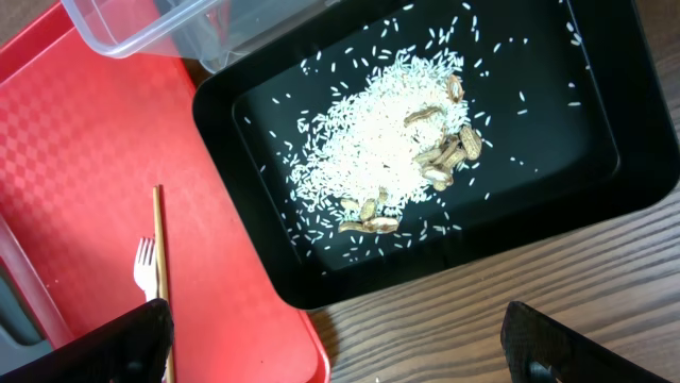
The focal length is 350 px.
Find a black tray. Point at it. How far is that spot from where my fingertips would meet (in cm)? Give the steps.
Where the fingertips would meet: pixel (336, 317), depth: about 9.5 cm
Black tray: pixel (593, 169), depth: about 23.6 cm
Forward = object depth - fingertip depth = 23.6 - 9.5 = 14.1 cm
Right of the fingertips: about 17.8 cm
Down from the fingertips: about -4.9 cm
Total distance = sqrt(forward^2 + right^2 + down^2) = sqrt(14.1^2 + 17.8^2 + (-4.9)^2) = 23.2 cm
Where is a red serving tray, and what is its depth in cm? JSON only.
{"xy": [100, 138], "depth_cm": 31.8}
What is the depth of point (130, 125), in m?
0.307
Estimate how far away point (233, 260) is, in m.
0.313
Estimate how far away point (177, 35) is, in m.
0.193
